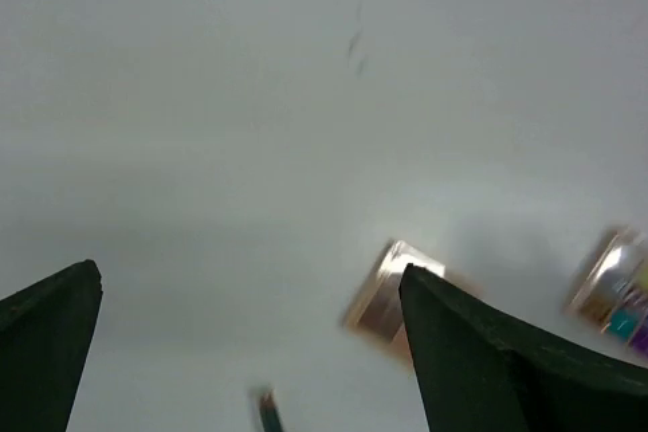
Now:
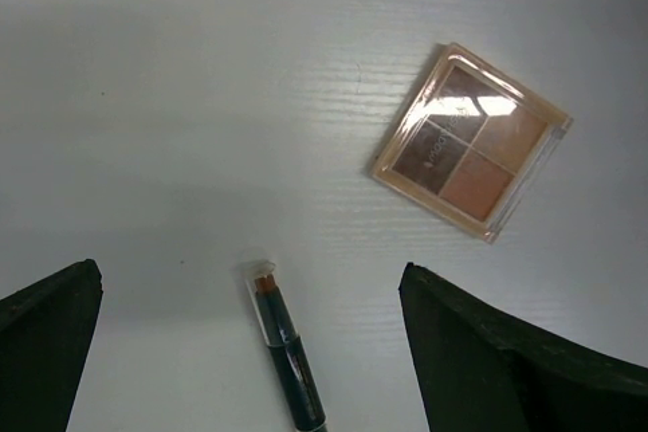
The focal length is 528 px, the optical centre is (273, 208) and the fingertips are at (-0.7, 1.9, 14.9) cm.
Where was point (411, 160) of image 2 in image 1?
[374, 309]
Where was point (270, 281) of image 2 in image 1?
[270, 400]
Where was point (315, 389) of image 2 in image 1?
out of view
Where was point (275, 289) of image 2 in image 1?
[273, 407]
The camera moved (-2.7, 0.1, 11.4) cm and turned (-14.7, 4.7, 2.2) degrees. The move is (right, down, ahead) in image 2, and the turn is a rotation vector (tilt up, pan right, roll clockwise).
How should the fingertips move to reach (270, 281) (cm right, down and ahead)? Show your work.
Match in image 1: (270, 400)
Lens distortion: small
With the camera's turn undone = (270, 400) rotated by (14.7, -4.7, -2.2) degrees = (232, 258)
Disparity in x = 232 − 270 = -38 px
Pixels from centre = 232 − 273 = -41 px
Depth = (focal length × move right − pixels from centre × move ahead) ÷ disparity = (528 × (-2.7) − (-41) × 11.4) ÷ (-38) = (-1425.6 − (-467.4)) ÷ (-38) = -958.2 ÷ (-38) = 25.2 cm
Right of the camera = (x − centre x) × depth ÷ focal length = (270 − 273) × 25.2 ÷ 528 = -0.1 cm
Down from the camera = (y − centre y) × depth ÷ focal length = (281 − 208) × 25.2 ÷ 528 = 3.5 cm
From the fingertips = (right, down, depth) − fingertips = (-0.1, 3.5, 25.2) − (-0.7, 1.9, 14.9) = (0.6, 1.6, 10.3) cm
Is that point where the fingertips would close? no
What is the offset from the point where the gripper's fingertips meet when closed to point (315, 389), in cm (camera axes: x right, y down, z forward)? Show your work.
Match in image 1: out of view, so can't triangulate
Depth by eye ≈ 26.1 cm
Right of the camera = (x − centre x) × depth ÷ focal length = (315 − 273) × 26.1 ÷ 528 = 2.1 cm
Down from the camera = (y − centre y) × depth ÷ focal length = (389 − 208) × 26.1 ÷ 528 = 8.9 cm
From the fingertips = (right, down, depth) − fingertips = (2.1, 8.9, 26.1) − (-0.7, 1.9, 14.9) = (2.8, 7.0, 11.2) cm
Is that point where the fingertips would close? no
